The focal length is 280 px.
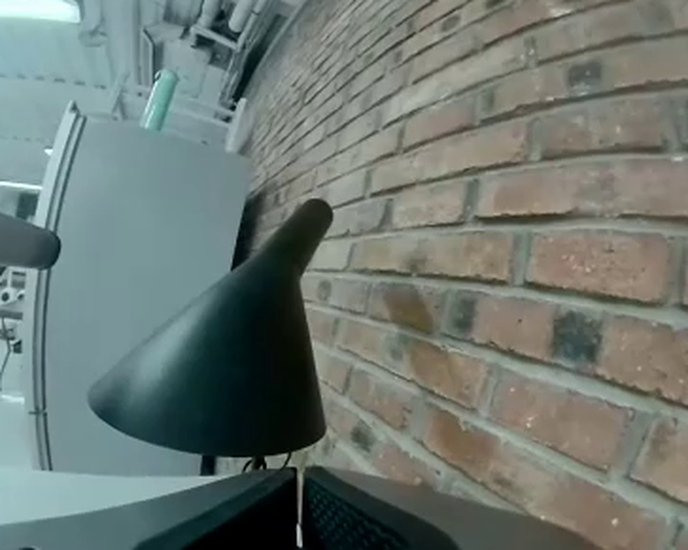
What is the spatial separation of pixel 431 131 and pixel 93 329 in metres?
0.830

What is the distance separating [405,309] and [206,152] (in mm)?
709

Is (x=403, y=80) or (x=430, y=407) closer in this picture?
(x=430, y=407)

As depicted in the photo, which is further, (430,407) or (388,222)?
(388,222)

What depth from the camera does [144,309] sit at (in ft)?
2.093

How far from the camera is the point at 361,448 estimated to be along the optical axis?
322 millimetres

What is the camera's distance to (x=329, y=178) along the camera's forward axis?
1.790 ft

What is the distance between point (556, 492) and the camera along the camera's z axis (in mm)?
151

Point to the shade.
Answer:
[225,344]

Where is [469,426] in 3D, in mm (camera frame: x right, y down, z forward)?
(117, 132, 227)

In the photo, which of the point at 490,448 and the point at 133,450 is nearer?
the point at 490,448

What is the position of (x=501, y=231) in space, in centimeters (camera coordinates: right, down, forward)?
(14.5, -4.3, 25.2)

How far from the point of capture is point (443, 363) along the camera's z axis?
0.269 m

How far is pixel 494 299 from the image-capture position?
244mm

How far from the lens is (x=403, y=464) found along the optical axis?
26.7cm

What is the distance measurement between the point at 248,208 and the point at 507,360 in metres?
0.991

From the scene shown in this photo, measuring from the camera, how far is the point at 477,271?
0.870ft

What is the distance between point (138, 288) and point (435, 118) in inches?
28.99
